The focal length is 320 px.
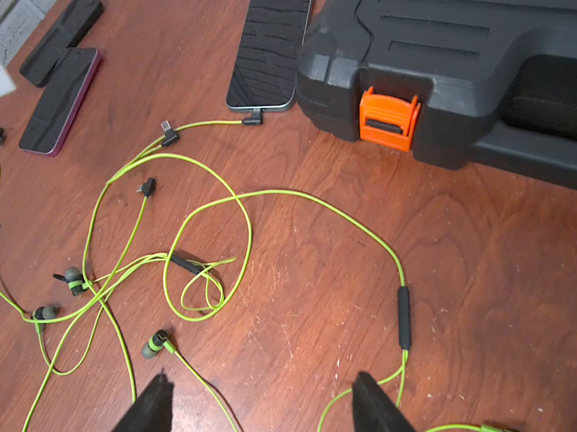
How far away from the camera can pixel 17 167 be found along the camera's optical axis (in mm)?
362

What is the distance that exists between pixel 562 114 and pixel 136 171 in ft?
1.096

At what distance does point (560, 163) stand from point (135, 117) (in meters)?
0.358

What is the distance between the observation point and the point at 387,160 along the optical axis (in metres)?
0.250

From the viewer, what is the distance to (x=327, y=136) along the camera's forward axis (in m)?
0.269

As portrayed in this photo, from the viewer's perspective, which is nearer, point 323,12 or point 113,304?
point 323,12

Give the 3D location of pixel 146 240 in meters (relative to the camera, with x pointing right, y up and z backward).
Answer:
(-0.132, -0.021, -0.281)

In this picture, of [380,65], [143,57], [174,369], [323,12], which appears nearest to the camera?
[380,65]

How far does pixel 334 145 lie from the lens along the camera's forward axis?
265mm

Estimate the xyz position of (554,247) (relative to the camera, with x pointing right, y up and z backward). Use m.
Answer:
(0.161, -0.018, -0.207)

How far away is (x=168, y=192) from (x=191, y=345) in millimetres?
131

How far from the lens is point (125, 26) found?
396mm

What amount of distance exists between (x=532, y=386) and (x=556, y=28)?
177 mm

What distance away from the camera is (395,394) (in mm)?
201

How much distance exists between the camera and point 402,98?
196 mm

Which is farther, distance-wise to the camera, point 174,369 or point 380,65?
point 174,369

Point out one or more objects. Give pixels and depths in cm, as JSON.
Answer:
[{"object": "phones", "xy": [269, 44], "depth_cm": 31.0}, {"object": "wooden table", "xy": [462, 278], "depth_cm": 21.3}, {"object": "black case", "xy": [534, 34], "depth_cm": 17.1}]

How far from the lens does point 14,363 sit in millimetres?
275
